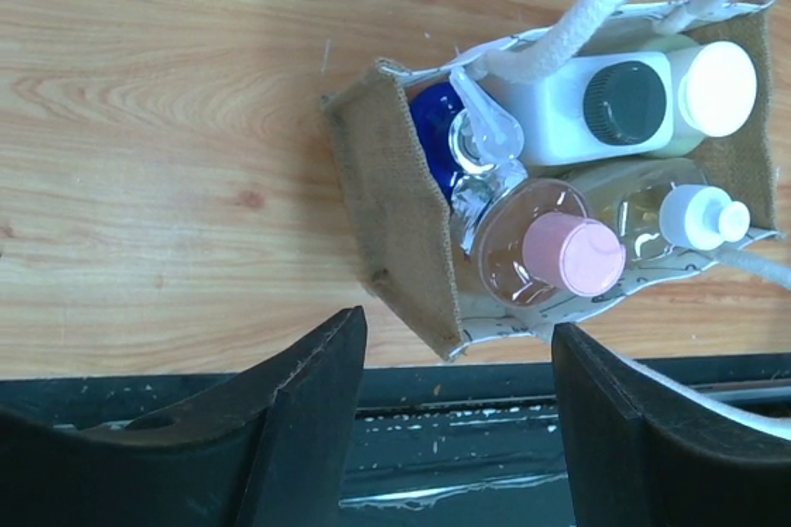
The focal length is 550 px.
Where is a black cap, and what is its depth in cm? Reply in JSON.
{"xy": [625, 100], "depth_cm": 23.1}
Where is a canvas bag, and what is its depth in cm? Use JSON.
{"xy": [399, 213], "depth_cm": 28.8}
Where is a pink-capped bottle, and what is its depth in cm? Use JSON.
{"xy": [540, 245], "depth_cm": 22.0}
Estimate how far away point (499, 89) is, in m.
0.246
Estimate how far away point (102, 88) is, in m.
0.311
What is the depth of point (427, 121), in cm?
23.8
